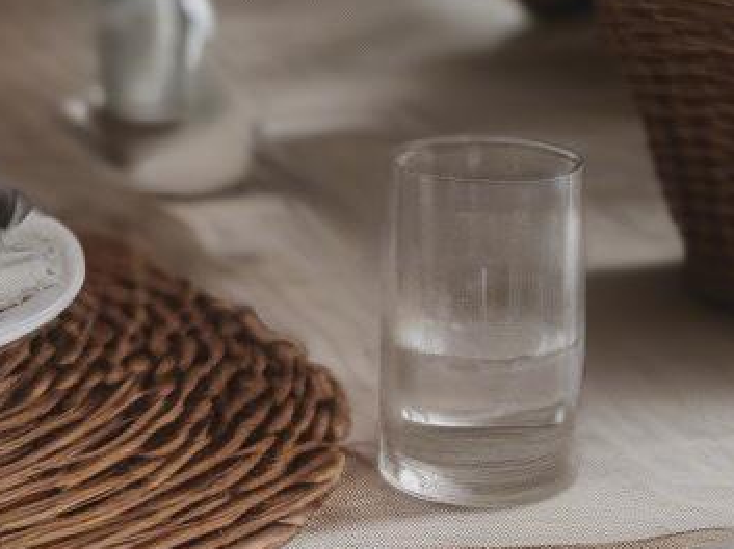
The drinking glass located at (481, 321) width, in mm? roughly 50 millimetres
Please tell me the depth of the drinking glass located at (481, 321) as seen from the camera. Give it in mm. roughly 1006 millimetres
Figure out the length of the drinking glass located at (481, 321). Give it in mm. roughly 93 millimetres
